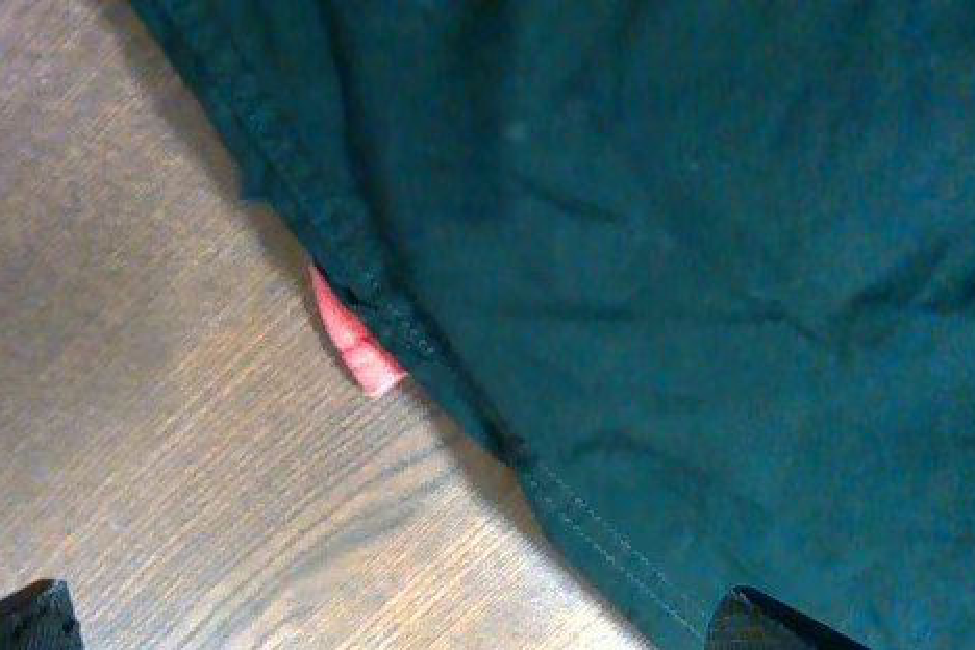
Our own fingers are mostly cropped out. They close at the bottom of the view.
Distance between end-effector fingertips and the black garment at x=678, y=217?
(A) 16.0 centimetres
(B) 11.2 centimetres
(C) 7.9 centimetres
A
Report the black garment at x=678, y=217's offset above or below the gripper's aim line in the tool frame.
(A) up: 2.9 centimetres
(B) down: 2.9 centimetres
A
